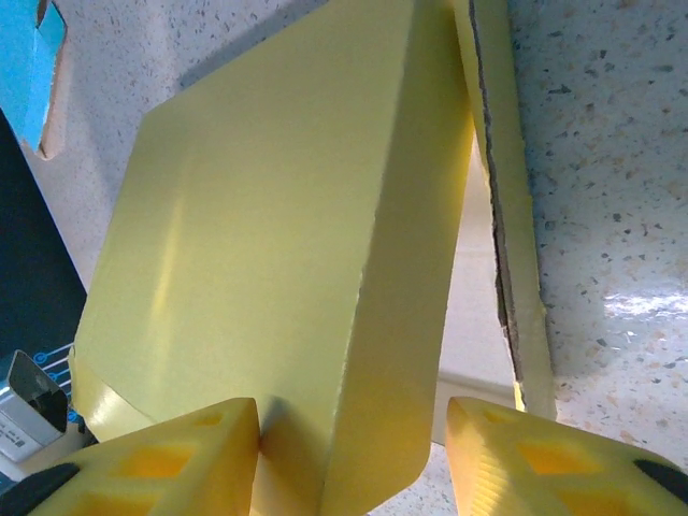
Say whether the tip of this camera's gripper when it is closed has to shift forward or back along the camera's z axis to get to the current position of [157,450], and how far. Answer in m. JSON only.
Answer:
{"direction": "back", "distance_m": 0.021}

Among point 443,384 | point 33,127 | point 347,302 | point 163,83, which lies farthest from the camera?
point 33,127

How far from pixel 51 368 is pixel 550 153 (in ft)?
2.611

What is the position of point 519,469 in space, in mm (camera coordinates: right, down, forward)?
(26, 30, 61)

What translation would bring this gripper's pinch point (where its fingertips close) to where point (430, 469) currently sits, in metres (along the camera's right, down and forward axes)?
(0.042, 0.070, 0.118)

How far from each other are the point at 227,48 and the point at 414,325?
17.5cm

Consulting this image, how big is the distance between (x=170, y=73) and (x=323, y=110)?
0.184 meters

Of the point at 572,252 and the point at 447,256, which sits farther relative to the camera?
the point at 572,252

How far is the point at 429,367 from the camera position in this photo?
10.1 centimetres

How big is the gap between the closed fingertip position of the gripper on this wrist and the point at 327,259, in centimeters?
3.6

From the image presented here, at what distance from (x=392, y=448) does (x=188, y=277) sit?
8.3 centimetres

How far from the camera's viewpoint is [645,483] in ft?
0.187

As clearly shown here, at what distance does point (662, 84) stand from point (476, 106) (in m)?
0.042

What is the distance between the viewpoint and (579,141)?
0.373ft

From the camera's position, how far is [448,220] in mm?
104

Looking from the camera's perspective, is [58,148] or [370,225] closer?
[370,225]

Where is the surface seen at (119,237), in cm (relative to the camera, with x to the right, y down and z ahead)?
(-10.4, -1.2, 19.3)

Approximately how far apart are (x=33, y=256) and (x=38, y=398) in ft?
1.843

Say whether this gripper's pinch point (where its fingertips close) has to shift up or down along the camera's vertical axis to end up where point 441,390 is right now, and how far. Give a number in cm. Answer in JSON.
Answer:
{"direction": "down", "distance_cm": 2.2}

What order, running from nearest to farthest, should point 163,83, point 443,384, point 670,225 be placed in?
point 670,225, point 443,384, point 163,83

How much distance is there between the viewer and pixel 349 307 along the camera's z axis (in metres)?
0.085

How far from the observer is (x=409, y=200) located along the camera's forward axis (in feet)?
0.309

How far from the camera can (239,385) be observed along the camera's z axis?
4.06 inches

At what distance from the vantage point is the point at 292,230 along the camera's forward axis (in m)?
0.104

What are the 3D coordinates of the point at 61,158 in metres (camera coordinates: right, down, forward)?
(-0.326, -0.119, 0.478)

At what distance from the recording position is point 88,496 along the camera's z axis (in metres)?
0.058

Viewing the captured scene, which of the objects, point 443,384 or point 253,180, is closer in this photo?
point 253,180
